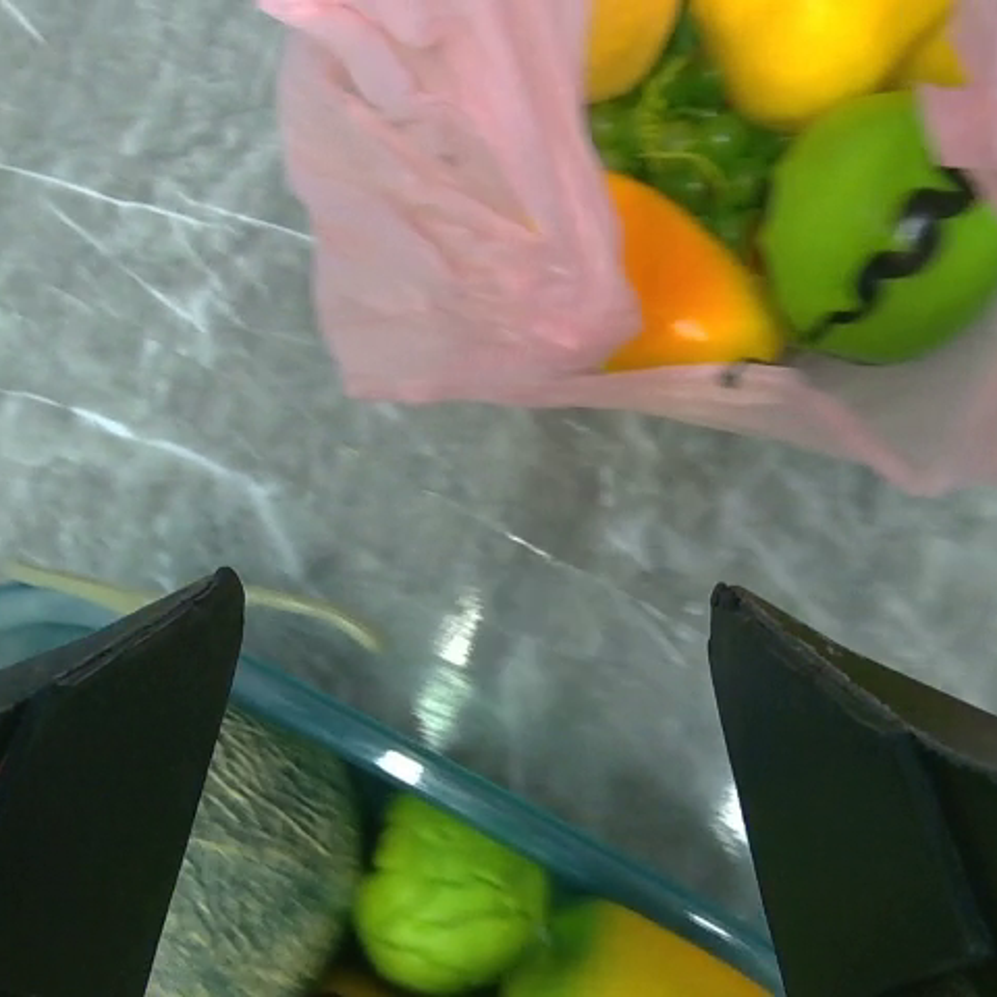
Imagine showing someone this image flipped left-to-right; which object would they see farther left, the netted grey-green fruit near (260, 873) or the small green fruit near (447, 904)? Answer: the small green fruit
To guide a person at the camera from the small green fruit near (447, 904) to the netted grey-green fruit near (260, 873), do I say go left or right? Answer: left
